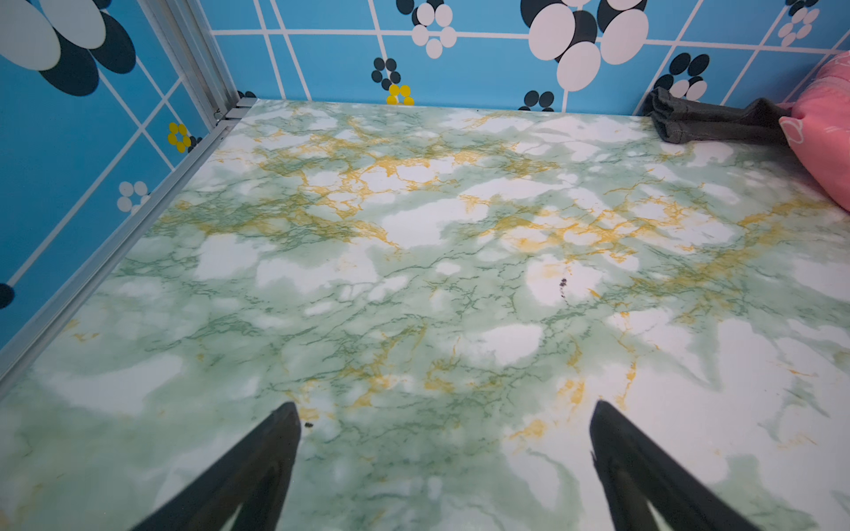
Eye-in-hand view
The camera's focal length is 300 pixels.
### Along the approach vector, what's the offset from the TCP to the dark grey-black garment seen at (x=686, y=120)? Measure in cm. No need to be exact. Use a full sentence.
The dark grey-black garment seen at (x=686, y=120) lies ahead of the gripper tips, along the gripper axis, by 31 centimeters.

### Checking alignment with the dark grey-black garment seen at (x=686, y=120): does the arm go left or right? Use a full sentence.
Horizontally, the dark grey-black garment seen at (x=686, y=120) is offset from the gripper to the right.

